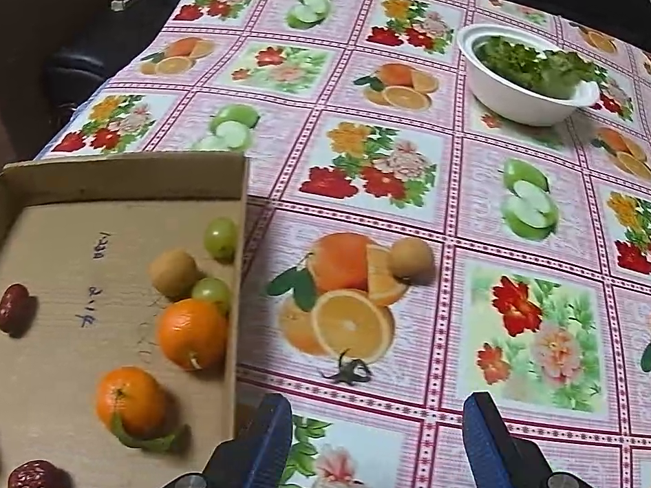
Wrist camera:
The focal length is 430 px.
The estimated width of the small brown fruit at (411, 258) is 1.1 inches.
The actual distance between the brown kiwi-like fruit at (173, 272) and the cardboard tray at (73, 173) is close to 5.0 inches.
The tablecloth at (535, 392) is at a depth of 8.8 inches.
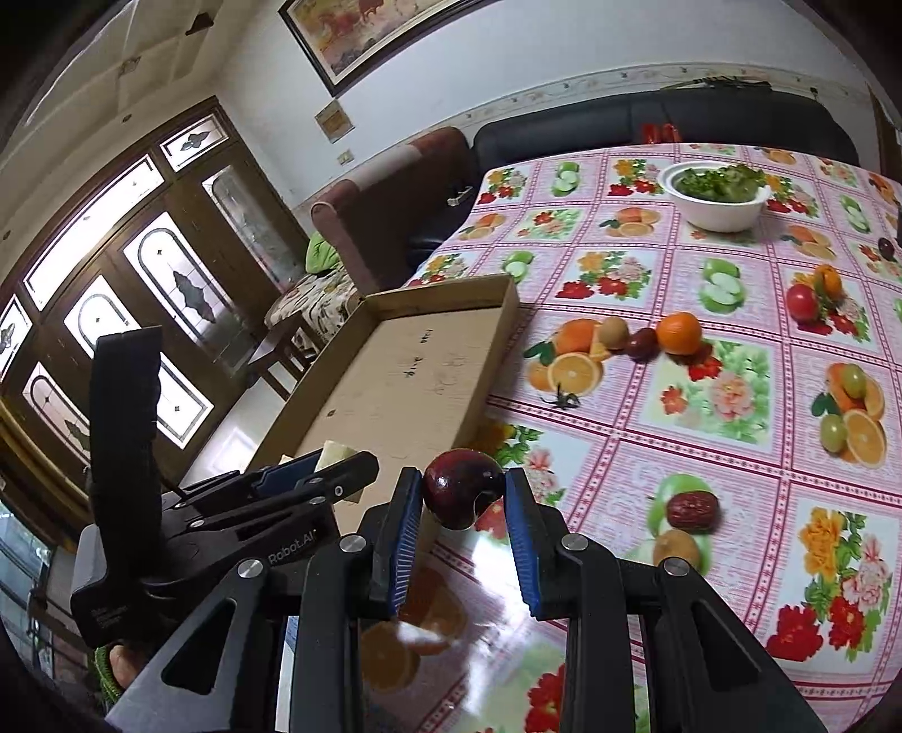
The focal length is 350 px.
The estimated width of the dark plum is 1.2 inches.
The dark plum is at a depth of 4.6 inches.
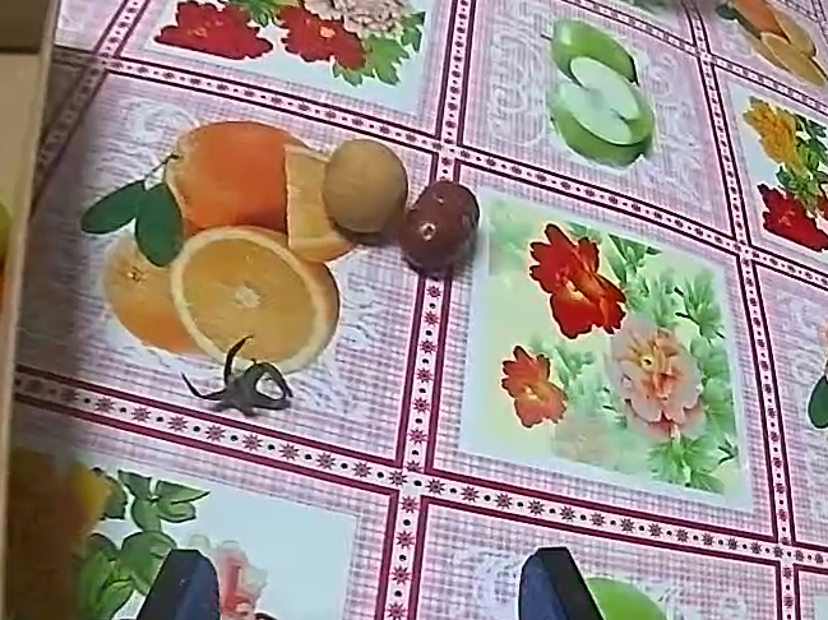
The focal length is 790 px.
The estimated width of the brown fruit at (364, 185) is 1.1 inches.
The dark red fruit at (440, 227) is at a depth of 8.8 inches.
